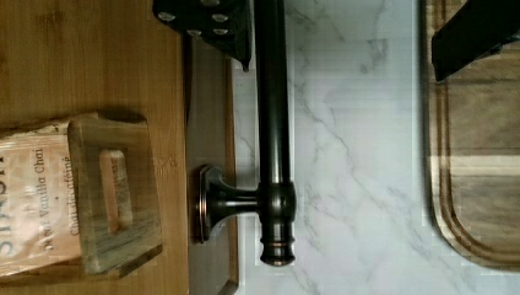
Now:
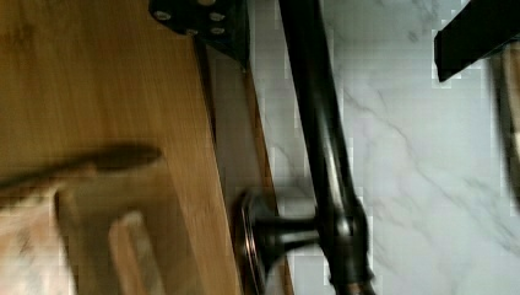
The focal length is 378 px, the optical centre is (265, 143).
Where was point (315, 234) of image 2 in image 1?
[255, 202]
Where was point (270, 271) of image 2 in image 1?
[216, 225]
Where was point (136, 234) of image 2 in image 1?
[118, 165]
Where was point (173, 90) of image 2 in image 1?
[161, 74]
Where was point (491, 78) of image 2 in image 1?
[420, 110]
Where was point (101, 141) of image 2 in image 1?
[101, 104]
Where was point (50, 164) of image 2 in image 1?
[60, 116]
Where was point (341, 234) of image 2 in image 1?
[273, 202]
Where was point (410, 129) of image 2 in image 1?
[351, 141]
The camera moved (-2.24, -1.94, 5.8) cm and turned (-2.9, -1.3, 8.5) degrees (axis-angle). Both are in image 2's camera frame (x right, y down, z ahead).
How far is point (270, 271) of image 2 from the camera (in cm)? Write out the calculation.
In image 1: (216, 225)
Lens distortion: small
With the camera's turn undone = (216, 225) rotated by (2.9, 1.3, -8.5) degrees = (236, 211)
Disparity in y = 211 - 271 = -60 px
Pixels from centre = 211 - 143 = 68 px
Depth = (focal length * move down - pixels from centre * move ahead) / disparity = (378 * (-1.94) - 68 * 5.8) / (-60) = (-733.32 - 394.4) / (-60) = -1127.72 / (-60) = 18.8 cm
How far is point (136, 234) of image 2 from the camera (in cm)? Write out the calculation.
In image 1: (118, 165)
Lens distortion: small
With the camera's turn undone = (118, 165) rotated by (2.9, 1.3, -8.5) degrees = (132, 166)
Disparity in y = 166 - 234 = -68 px
Pixels from centre = 166 - 143 = 23 px
Depth = (focal length * move down - pixels from centre * move ahead) / disparity = (378 * (-1.94) - 23 * 5.8) / (-68) = (-733.32 - 133.4) / (-68) = -866.72 / (-68) = 12.7 cm
